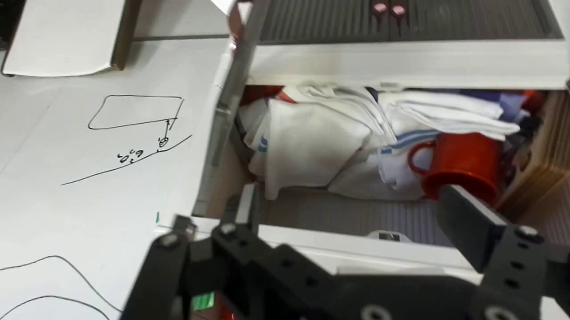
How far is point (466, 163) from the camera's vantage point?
0.40 m

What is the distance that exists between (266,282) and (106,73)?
1.12m

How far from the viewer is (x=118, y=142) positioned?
0.84m

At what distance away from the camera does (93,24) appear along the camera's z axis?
1069mm

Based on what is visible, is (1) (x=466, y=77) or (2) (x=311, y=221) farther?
(2) (x=311, y=221)

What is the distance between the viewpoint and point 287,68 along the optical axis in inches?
17.57

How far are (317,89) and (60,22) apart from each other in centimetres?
113.2

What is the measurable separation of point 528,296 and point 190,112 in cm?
84.7

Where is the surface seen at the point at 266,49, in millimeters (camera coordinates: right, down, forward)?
(-26, -163, 476)

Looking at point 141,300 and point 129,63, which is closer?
point 141,300

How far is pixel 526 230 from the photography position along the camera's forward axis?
0.12 metres

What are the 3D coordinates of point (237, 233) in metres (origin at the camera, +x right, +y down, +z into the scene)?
(-0.017, 0.026, 0.114)

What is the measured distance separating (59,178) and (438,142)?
85.7 centimetres

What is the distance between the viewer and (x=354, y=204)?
602 mm

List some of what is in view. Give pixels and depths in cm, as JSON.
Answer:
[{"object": "lookalike mug", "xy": [468, 160], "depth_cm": 40.2}]

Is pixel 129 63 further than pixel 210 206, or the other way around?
pixel 129 63

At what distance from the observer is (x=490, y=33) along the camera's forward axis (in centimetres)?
40.7

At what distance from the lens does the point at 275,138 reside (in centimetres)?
46.4
